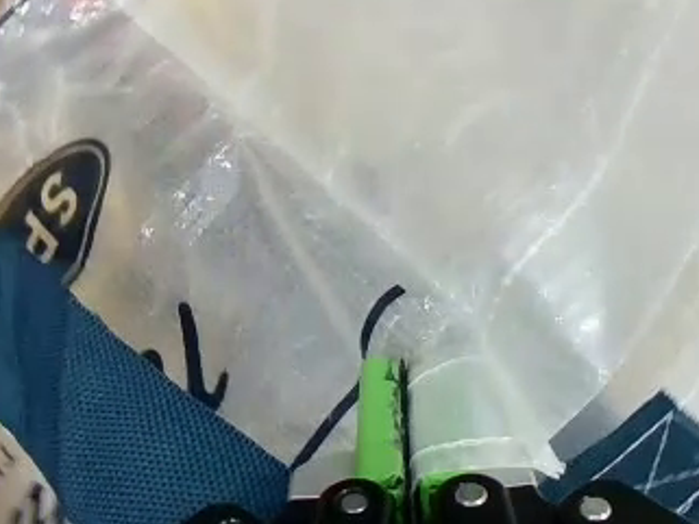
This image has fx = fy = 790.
1. The spot at (1, 83): less than 0.4 meters from camera?
yes
2. Where along the depth axis is the spot at (155, 407), counting from the camera in metres?
0.160
3. Give me the direct distance from the spot at (432, 392) to the spot at (155, 407). Use metres.
0.059
4. Now find how far the spot at (1, 83) is from the spot at (379, 427). Use metres.
0.207
5. Range to the spot at (27, 407) in metres?
0.172
